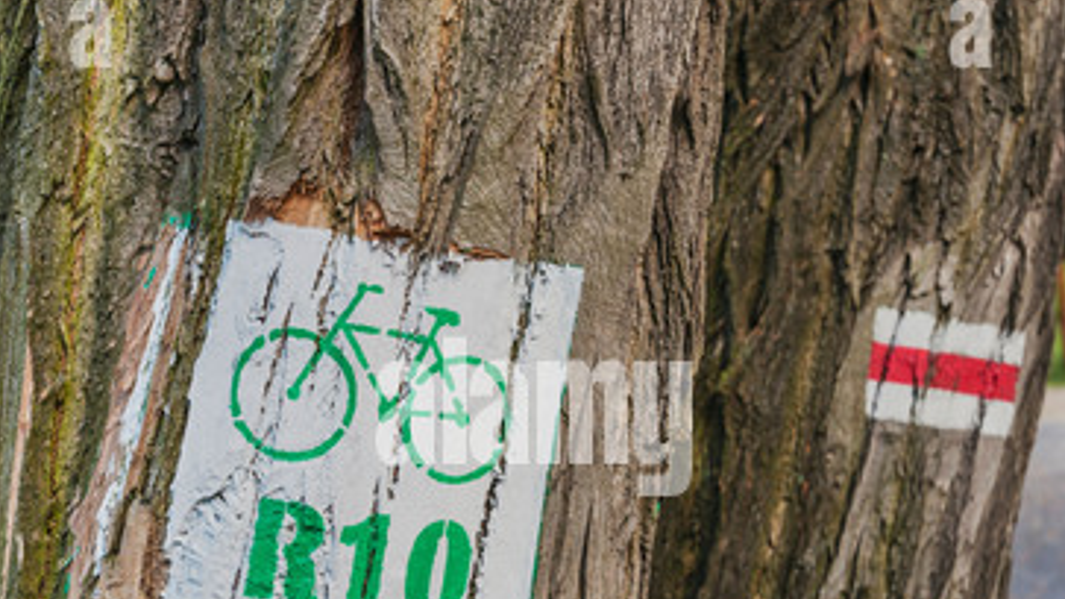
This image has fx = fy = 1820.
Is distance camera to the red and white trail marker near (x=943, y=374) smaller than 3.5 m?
Yes
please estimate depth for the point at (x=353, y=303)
About 1.025 m
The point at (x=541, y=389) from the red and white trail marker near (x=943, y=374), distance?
About 0.489 m
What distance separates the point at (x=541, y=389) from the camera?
About 1.058 m
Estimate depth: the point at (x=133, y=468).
About 1.031 m
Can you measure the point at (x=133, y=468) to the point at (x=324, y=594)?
About 0.129 m
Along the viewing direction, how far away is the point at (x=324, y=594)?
About 1.031 m
